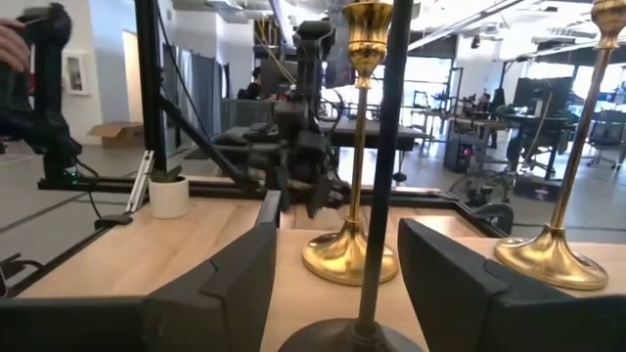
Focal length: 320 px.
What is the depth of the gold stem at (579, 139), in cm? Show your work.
Real span ≈ 11.8 cm
Edge pixels: (555, 227), (605, 49)
Span in the image = √((605 - 555)² + (227 - 49)²) = 185 px
Distance = focal length × real span / span in the image = 320 × 11.8 / 185 = 20.4 cm
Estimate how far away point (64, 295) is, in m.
0.387
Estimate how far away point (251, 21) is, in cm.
538.4
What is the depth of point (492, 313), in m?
0.061
